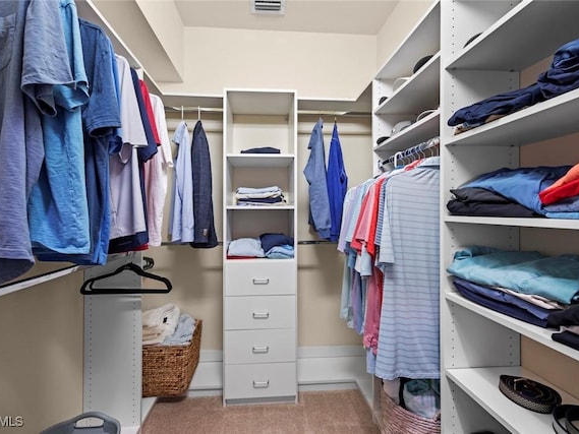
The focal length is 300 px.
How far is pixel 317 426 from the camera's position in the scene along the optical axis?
1.77 metres

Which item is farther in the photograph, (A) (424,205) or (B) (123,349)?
(B) (123,349)

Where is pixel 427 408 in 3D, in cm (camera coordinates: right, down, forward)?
(56, 77, 124)

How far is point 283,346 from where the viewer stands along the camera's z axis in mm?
1947

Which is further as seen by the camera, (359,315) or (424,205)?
(359,315)

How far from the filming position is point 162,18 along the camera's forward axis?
5.90 feet

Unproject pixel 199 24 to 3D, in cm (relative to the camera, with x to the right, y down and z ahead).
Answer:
(-68, -146, 227)

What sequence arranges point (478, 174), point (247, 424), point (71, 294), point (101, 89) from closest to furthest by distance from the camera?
1. point (101, 89)
2. point (478, 174)
3. point (71, 294)
4. point (247, 424)

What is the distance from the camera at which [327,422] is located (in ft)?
5.93

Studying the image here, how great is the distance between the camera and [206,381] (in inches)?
84.1

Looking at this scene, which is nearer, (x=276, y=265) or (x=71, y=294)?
(x=71, y=294)

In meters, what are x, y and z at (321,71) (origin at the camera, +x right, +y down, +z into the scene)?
(0.25, -1.16, 2.42)

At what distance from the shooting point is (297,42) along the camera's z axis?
2385 millimetres

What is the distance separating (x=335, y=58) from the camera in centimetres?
243

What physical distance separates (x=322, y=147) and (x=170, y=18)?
1.30 metres

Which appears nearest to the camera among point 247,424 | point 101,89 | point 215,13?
point 101,89

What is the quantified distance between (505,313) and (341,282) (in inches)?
61.5

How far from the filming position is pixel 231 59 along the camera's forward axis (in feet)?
7.66

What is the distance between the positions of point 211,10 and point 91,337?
87.8 inches

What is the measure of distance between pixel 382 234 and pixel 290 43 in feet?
6.18

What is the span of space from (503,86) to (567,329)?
2.97 feet

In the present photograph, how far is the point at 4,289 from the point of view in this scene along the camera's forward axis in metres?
0.70

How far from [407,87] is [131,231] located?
1.38m
